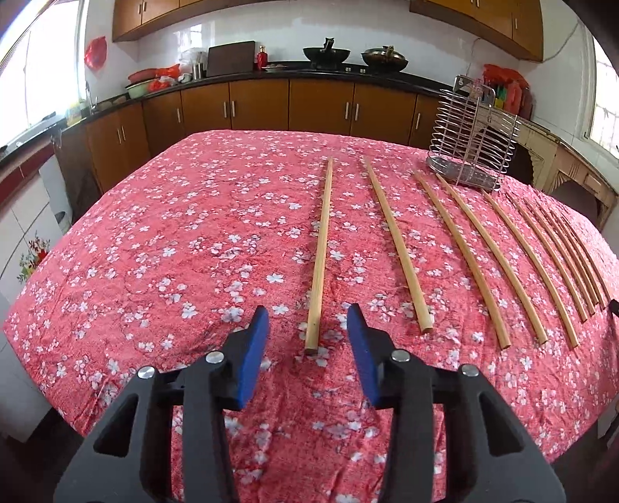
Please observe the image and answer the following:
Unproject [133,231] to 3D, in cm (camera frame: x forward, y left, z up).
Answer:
(17.8, 16.3, 1.9)

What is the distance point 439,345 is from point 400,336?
2.5cm

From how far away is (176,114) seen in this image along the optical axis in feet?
4.12

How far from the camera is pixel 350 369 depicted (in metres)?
0.11

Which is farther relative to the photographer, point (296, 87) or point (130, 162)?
point (130, 162)

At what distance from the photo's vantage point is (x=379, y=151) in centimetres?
35.1

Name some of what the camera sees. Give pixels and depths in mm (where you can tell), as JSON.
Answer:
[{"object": "wire utensil holder", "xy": [474, 136]}, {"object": "red floral tablecloth", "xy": [155, 240], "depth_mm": 171}]

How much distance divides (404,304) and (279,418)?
0.10 meters

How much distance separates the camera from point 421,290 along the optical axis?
14.0 centimetres

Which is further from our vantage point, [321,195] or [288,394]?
[321,195]

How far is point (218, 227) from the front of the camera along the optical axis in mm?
187

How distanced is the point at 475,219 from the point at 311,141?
10.87 inches

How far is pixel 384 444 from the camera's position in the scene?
0.08 meters

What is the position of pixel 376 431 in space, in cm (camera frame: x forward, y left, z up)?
(8.2, -3.1, -8.2)

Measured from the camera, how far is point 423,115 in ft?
3.72

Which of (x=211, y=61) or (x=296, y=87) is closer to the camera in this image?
(x=296, y=87)

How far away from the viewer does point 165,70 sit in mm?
1302

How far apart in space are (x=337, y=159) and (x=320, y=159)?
0.088 feet
